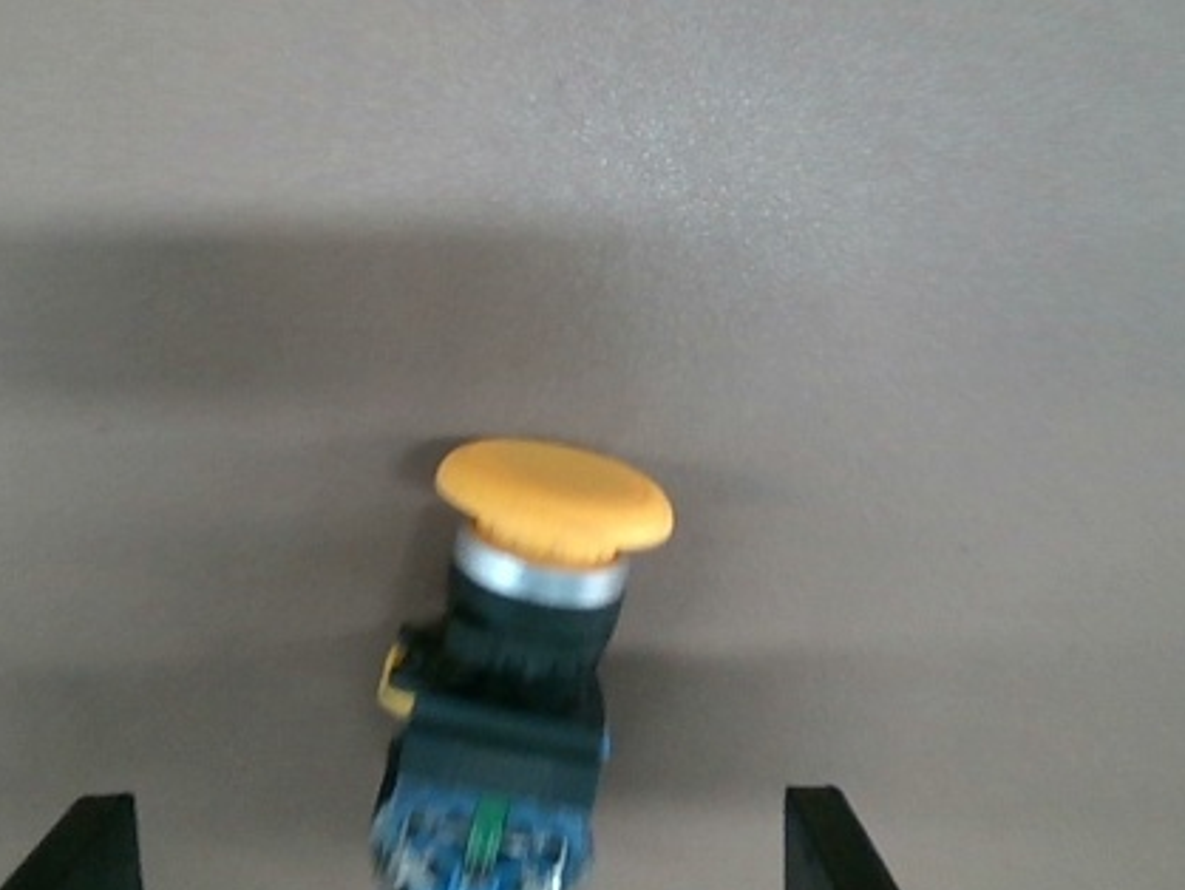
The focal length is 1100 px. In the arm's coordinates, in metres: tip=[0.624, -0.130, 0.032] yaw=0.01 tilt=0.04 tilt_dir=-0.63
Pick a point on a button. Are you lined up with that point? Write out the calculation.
Button: pixel (514, 678)
Going straight down, the gripper lands at: (463, 775)
Error right in the picture ≈ 0.008 m
Error up in the picture ≈ 0.014 m
Picture right, in the arm's axes = (cos(yaw), sin(yaw)) = (cos(0.01), sin(0.01)) = (1.000, 0.010)
Picture up, in the arm's axes = (-sin(yaw), cos(yaw)) = (-0.010, 1.000)
Move = error right * picture right + error up * picture up = 0.008 * (1.000, 0.010) + 0.014 * (-0.010, 1.000) = (0.008, 0.014) m
Goal = tip + move = (0.624, -0.130) + (0.008, 0.014) = (0.632, -0.116) m
Length of the move = sqrt(0.008^2 + 0.014^2) = 0.016 m
Lined up (within 0.02 m)? 0.016 < 0.02, so yes
